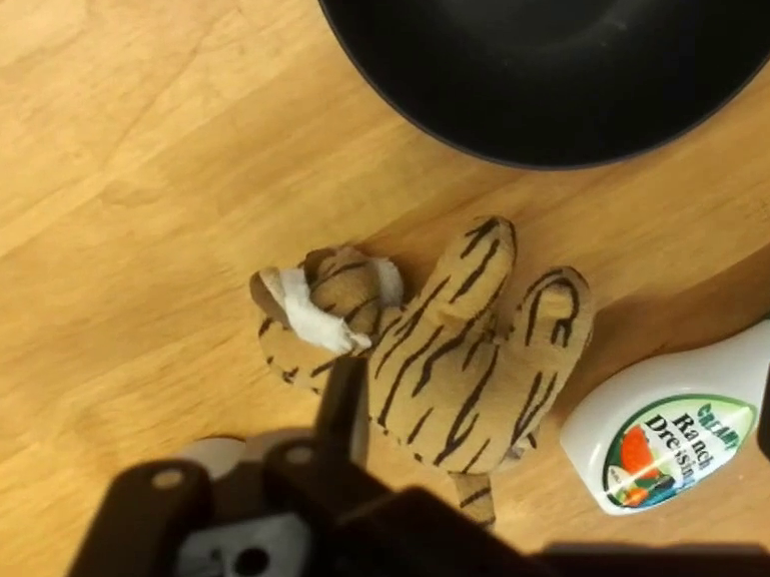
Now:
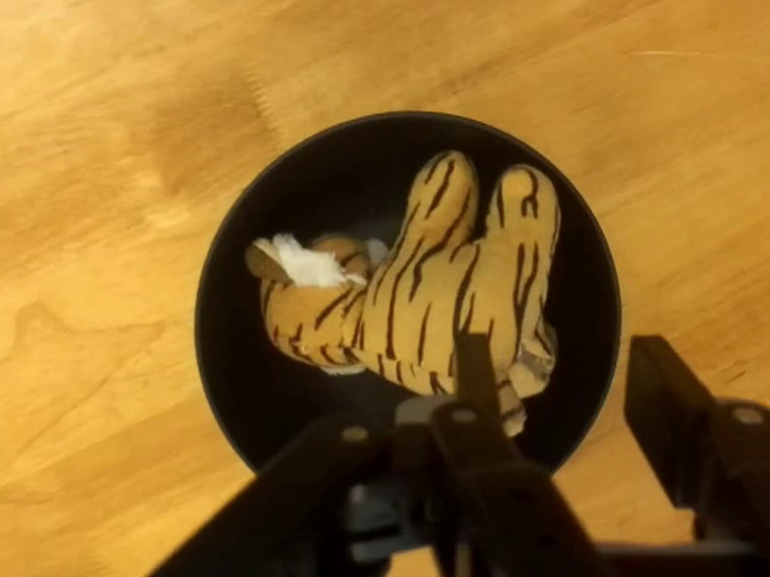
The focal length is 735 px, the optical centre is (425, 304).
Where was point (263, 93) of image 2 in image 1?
out of view
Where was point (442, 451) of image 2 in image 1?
on the gripper
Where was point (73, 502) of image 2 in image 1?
[184, 198]
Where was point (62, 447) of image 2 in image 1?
[162, 135]
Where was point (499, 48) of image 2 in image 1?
out of view
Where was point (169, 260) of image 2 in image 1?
out of view
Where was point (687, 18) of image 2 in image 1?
out of view
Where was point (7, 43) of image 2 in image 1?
out of view
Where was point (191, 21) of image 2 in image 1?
out of view
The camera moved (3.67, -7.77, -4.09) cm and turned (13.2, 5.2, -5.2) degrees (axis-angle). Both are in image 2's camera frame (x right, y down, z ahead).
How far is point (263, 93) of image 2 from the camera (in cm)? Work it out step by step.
In image 1: out of view, so can't triangulate
Depth ≈ 33.7 cm
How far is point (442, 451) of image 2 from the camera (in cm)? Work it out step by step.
In image 1: it moves with the camera, so can't triangulate
Depth ≈ 11.6 cm
